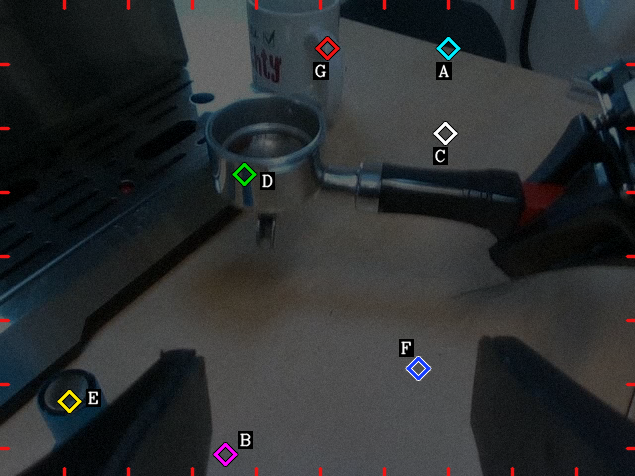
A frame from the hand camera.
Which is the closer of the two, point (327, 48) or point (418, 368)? That would be point (418, 368).
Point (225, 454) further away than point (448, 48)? no
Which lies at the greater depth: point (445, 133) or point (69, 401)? It's point (445, 133).
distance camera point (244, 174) I'd estimate 29.4 cm.
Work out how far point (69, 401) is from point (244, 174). My estimate is 12.7 cm.
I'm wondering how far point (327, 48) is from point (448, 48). Roughly 23.2 cm in a straight line.
